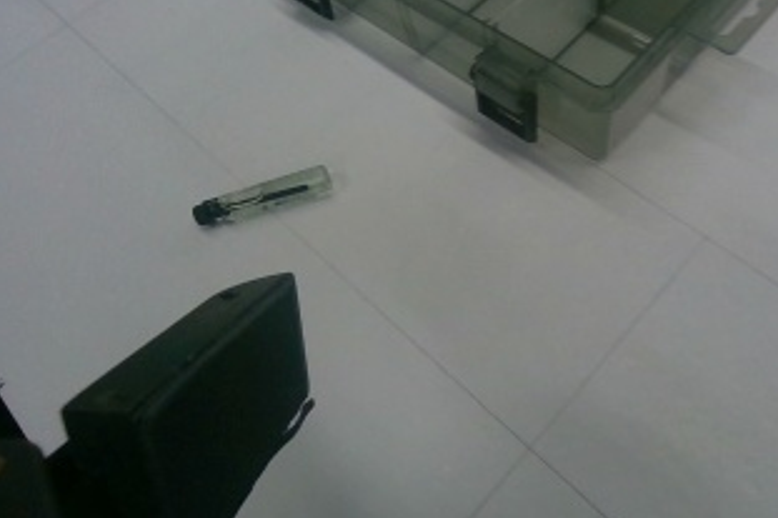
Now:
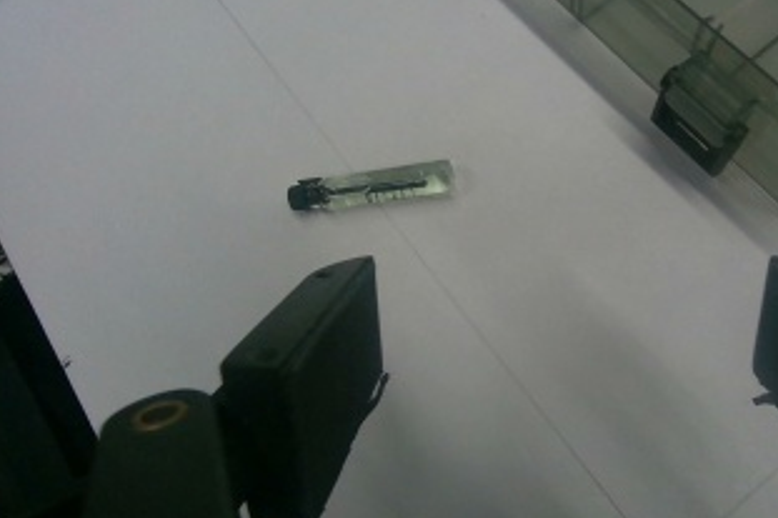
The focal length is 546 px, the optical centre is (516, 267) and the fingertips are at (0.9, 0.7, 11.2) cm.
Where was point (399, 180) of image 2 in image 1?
[285, 187]
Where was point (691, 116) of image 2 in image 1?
[497, 96]
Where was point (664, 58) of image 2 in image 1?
[473, 61]
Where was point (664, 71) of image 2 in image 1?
[470, 66]
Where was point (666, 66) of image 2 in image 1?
[471, 63]
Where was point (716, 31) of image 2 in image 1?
[493, 28]
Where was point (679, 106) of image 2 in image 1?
[487, 90]
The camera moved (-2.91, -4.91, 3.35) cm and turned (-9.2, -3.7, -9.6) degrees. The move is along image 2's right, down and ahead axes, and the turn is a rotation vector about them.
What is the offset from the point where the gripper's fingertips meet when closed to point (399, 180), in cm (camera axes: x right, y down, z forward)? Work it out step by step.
Same point in image 1: (285, 187)
Lens distortion: small
Without the rotation = (285, 187) rotated by (9.2, 3.7, 9.6) degrees = (341, 62)
Parallax in y = 62 − 180 = -118 px
Pixels from centre = 62 − 267 = -205 px
Depth = (focal length × move down − pixels from centre × move ahead) / parallax = (546 × (-4.91) − (-205) × 3.35) / (-118) = (-2680.86 − (-686.75)) / (-118) = -1994.11 / (-118) = 16.9 cm
Right of the camera = (x − centre x) × depth / focal length = (399 − 516) × 16.9 / 546 = -3.6 cm
Down from the camera = (y − centre y) × depth / focal length = (180 − 267) × 16.9 / 546 = -2.7 cm
From the fingertips = (right, down, depth) − fingertips = (-3.6, -2.7, 16.9) − (0.9, 0.7, 11.2) = (-4.5, -3.4, 5.7) cm
Would the fingertips close on that exact spot? no
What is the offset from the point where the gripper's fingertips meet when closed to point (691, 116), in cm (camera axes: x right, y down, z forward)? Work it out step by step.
Same point in image 1: (497, 96)
Lens distortion: small
Without the rotation = (497, 96) rotated by (9.2, 3.7, 9.6) degrees = (571, -4)
Parallax in x = 571 − 691 = -120 px
Pixels from centre = 571 − 516 = 55 px
Depth = (focal length × move right − pixels from centre × move ahead) / parallax = (546 × (-2.91) − 55 × 3.35) / (-120) = (-1588.86 − 184.25) / (-120) = -1773.11 / (-120) = 14.8 cm
Right of the camera = (x − centre x) × depth / focal length = (691 − 516) × 14.8 / 546 = 4.7 cm
Down from the camera = (y − centre y) × depth / focal length = (116 − 267) × 14.8 / 546 = -4.1 cm
From the fingertips = (right, down, depth) − fingertips = (4.7, -4.1, 14.8) − (0.9, 0.7, 11.2) = (3.8, -4.8, 3.6) cm
Would the fingertips close on that exact spot? no
